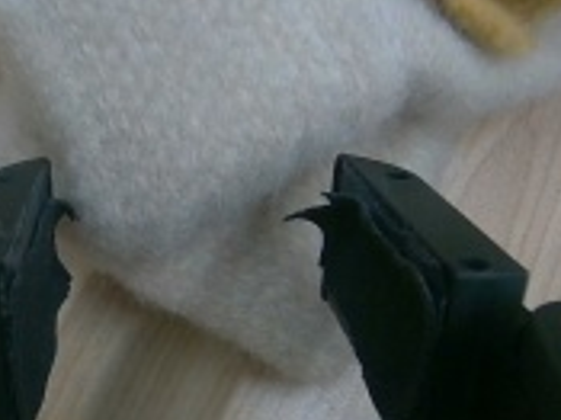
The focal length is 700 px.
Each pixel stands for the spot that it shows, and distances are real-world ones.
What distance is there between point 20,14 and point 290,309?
5.8 centimetres

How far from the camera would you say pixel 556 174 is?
15.5cm

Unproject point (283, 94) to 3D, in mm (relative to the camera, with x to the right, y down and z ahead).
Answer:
(0, -17, 103)

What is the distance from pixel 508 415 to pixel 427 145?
0.063 metres

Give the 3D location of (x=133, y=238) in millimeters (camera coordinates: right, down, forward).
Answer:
(-20, 4, 94)

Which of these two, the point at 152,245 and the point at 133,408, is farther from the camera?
the point at 133,408

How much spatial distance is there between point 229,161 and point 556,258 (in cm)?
8.1

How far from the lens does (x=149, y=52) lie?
0.098 m

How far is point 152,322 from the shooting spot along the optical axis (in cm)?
12.1

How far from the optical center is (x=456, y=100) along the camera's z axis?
13.0 cm

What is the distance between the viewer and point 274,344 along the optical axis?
104 mm

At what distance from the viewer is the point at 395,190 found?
95 millimetres

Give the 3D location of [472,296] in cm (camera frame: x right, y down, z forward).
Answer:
(1.9, 0.9, 7.7)

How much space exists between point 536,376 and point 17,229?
0.058 m

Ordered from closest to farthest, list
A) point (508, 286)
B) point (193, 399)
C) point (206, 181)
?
point (508, 286) → point (206, 181) → point (193, 399)

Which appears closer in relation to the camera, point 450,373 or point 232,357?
point 450,373

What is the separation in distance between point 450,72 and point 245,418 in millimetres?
69

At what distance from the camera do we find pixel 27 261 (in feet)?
0.258

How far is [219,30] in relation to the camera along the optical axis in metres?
0.102

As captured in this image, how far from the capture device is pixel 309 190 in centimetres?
11.0

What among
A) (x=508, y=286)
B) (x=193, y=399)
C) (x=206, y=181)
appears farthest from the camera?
(x=193, y=399)

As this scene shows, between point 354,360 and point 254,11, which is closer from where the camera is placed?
point 254,11
